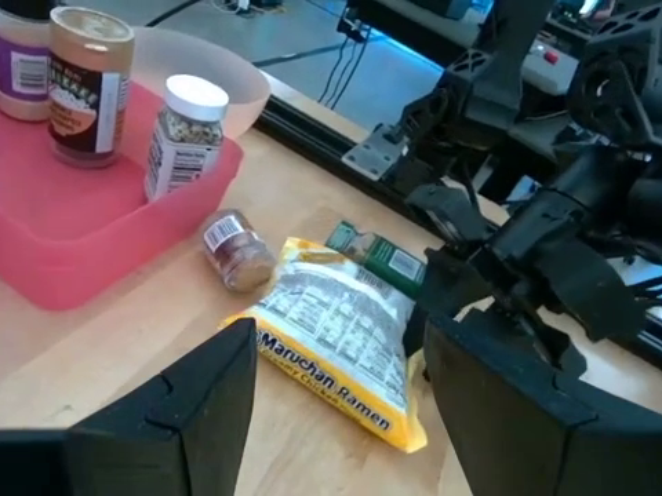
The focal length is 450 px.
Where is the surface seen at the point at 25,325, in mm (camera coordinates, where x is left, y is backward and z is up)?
(178, -245, -45)

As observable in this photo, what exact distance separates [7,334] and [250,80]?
36.8cm

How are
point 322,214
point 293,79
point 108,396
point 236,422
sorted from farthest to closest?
point 293,79, point 322,214, point 108,396, point 236,422

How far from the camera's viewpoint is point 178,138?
311 millimetres

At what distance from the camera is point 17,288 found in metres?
0.25

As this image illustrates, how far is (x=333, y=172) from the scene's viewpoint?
0.53 meters

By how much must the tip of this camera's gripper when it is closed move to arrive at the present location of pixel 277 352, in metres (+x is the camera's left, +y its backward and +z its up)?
(0.035, -0.169, -0.045)

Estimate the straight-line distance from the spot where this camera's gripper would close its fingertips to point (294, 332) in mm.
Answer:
174

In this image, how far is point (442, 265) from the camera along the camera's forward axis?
12.80 inches

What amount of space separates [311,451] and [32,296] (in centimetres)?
19.0

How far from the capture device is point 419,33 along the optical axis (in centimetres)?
81.4

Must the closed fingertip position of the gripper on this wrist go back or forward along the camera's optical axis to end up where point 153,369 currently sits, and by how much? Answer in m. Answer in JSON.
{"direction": "forward", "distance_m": 0.149}

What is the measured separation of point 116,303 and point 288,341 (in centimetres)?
11.6

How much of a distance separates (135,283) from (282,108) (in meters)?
0.36

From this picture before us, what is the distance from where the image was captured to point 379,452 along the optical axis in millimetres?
279

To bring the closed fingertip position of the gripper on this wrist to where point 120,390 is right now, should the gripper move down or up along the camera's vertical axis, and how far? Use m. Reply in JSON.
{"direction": "down", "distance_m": 0.060}

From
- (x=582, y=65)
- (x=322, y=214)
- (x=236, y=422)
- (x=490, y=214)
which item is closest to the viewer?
(x=236, y=422)

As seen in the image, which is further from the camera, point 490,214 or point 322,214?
point 490,214

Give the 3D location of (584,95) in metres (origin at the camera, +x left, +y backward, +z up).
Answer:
(-0.171, -0.316, 0.103)

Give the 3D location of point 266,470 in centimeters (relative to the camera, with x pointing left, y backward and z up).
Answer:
(3.6, -24.2, -12.3)

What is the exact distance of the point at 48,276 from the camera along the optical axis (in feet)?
0.77

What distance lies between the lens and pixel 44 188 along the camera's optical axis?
0.33 metres

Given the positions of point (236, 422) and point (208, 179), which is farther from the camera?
point (208, 179)

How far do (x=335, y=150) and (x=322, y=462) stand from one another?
374 mm

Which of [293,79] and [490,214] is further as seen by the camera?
[293,79]

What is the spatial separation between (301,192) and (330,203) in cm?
3.3

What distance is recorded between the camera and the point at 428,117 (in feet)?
1.55
